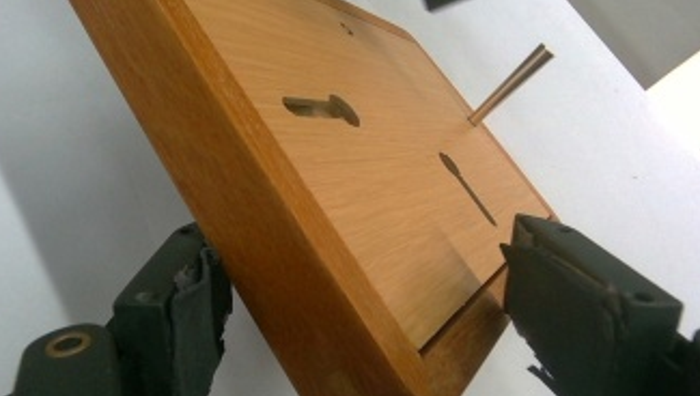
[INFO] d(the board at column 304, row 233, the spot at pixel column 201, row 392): 3 centimetres
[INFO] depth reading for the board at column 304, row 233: 7 centimetres
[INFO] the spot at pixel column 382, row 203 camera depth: 10 centimetres
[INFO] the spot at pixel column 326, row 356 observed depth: 7 centimetres
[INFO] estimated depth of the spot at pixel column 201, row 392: 8 centimetres
